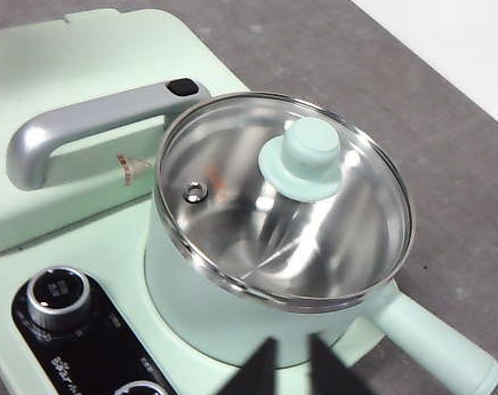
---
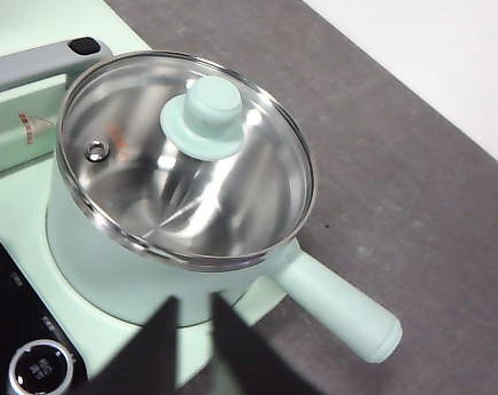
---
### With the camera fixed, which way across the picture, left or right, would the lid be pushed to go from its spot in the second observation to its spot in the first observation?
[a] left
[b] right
b

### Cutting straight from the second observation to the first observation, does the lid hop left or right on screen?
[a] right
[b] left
a

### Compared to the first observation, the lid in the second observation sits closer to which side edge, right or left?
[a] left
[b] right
a

